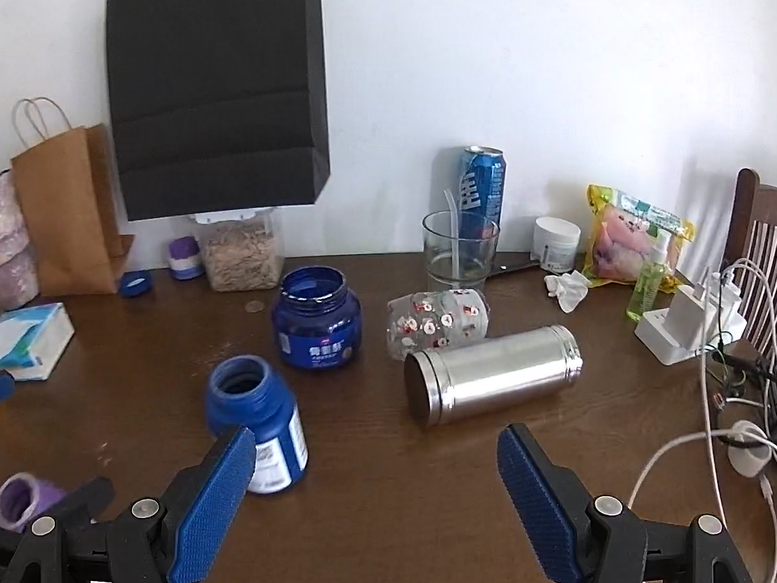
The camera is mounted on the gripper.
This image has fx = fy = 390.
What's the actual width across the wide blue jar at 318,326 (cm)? 8 cm
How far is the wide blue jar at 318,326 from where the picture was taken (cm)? 35 cm
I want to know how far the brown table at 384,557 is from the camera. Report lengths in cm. 23 cm
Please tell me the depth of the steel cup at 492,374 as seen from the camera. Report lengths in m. 0.31 m
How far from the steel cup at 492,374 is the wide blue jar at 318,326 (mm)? 155 mm
